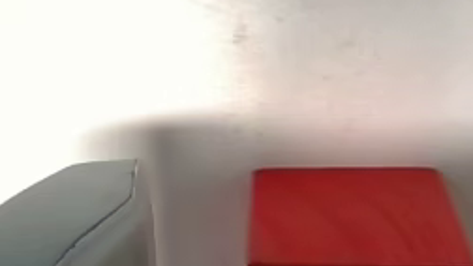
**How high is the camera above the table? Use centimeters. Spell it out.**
fifteen centimetres

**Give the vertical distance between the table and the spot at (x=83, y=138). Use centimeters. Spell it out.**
zero centimetres

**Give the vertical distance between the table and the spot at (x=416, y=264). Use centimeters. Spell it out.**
four centimetres

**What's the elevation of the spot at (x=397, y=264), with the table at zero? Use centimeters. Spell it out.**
four centimetres

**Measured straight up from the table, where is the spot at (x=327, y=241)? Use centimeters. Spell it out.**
three centimetres

